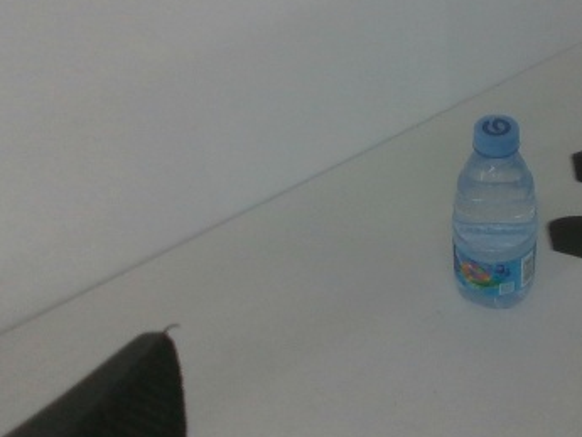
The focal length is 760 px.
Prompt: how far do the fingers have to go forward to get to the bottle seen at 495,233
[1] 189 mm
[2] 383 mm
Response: [2] 383 mm

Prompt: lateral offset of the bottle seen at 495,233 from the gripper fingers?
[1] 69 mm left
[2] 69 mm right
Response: [2] 69 mm right

